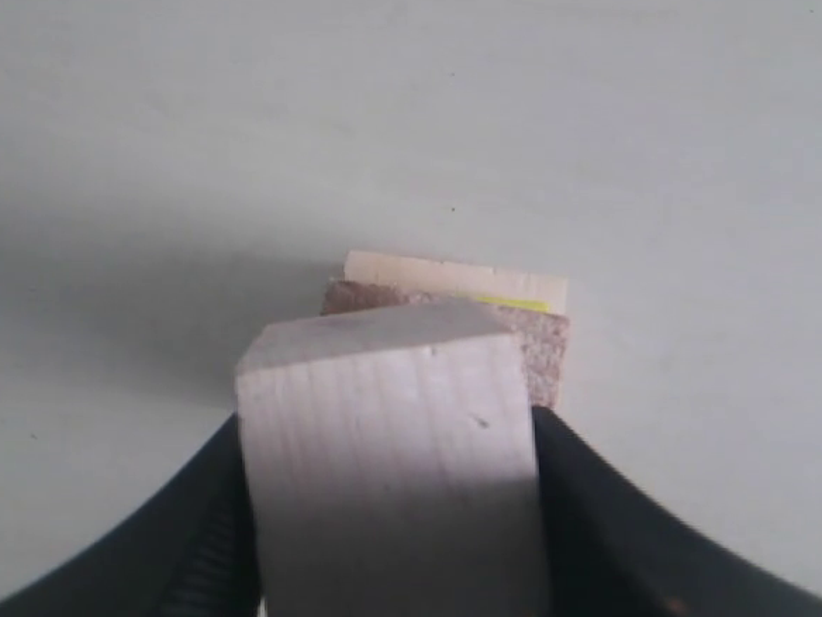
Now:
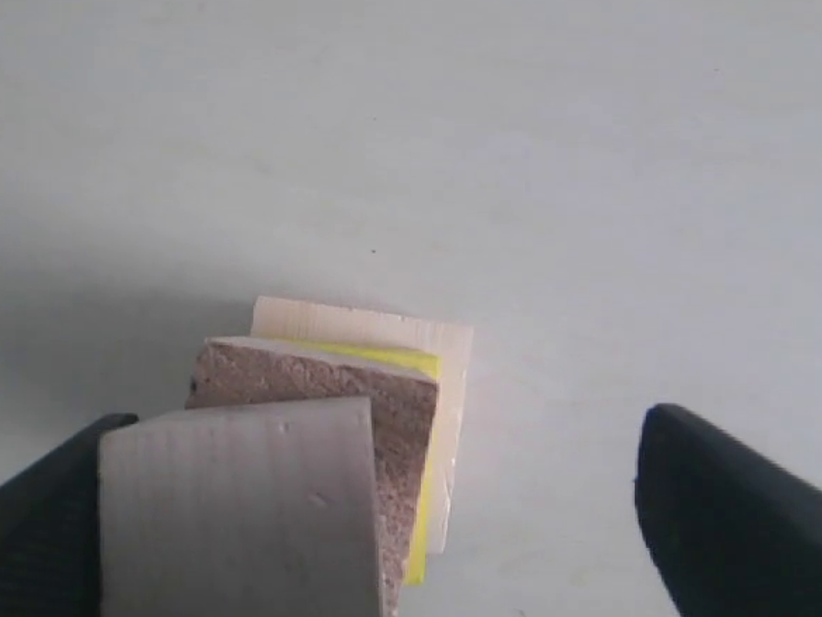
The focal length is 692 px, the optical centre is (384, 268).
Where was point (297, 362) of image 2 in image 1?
[424, 297]
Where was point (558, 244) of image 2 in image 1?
[648, 191]
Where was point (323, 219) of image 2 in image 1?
[401, 177]
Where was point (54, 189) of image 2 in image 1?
[136, 160]
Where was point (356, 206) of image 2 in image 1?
[435, 162]
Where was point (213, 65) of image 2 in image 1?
[284, 27]
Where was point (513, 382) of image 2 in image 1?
[605, 336]
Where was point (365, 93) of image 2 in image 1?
[439, 45]
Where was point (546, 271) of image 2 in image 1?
[637, 220]
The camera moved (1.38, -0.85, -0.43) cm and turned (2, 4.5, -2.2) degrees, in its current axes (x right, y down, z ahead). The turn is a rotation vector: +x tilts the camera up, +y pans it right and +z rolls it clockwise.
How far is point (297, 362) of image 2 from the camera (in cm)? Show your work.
Match in image 1: (424, 297)
Lens distortion: small
Without the rotation = (424, 297) rotated by (-2, -4.5, 2.2) degrees = (368, 322)
Shift in x = 368 - 297 = 71 px
Pixels from centre = 368 - 384 = -16 px
Depth = (focal length * move right - pixels from centre * move ahead) / shift = (692 * 1.38 - (-16) * (-0.43)) / 71 = (954.96 - 6.88) / 71 = 948.08 / 71 = 13.4 cm
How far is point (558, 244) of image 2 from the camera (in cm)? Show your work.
Match in image 1: (648, 191)
Lens distortion: small
Without the rotation = (648, 191) rotated by (-2, -4.5, 2.2) degrees = (589, 226)
Shift in x = 589 - 558 = 31 px
Pixels from centre = 589 - 384 = 205 px
Depth = (focal length * move right - pixels from centre * move ahead) / shift = (692 * 1.38 - 205 * (-0.43)) / 31 = (954.96 - (-88.15)) / 31 = 1043.11 / 31 = 33.6 cm
